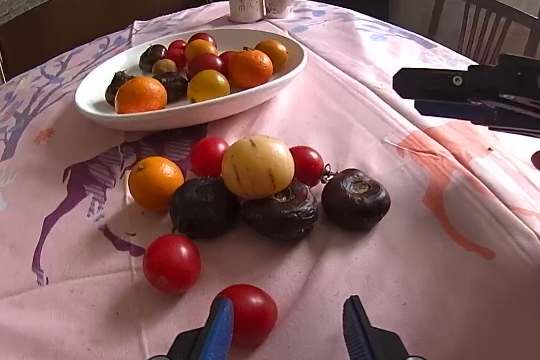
What's the actual width across the pale yellow round fruit located at column 257, row 165? (Unit: m) Reply in plain English.

My estimate is 0.040 m.

Tell me the distance between the camera and the can located at column 245, row 0. (Unit: m) Reply in plain English.

That's 0.477 m.

Need the farther of the red tomato located at column 249, row 314 and the white oval bowl located at column 136, row 118 from the camera. Reply in plain English.

I think the white oval bowl.

What's the z-distance of the pale yellow round fruit located at column 257, row 165 from the camera? (Unit: m) Reply in plain English.

I'd say 0.162 m.

